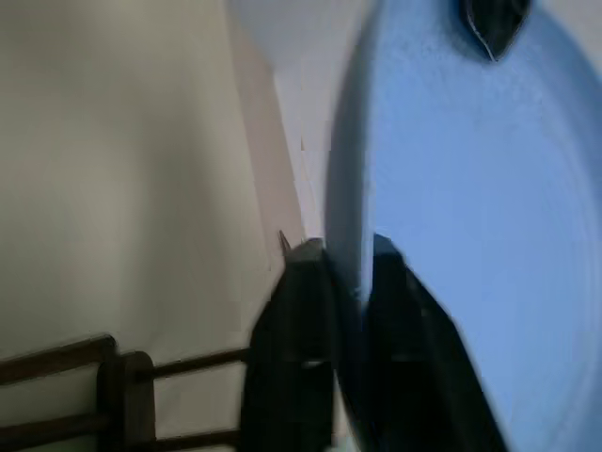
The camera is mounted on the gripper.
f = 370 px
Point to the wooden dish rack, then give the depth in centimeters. (123, 378), 19.4 centimetres
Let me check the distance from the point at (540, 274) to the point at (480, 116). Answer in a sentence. I get 7.6 centimetres.
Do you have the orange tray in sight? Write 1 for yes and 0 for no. 0
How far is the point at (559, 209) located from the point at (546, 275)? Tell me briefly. About 3.3 centimetres, straight-line.
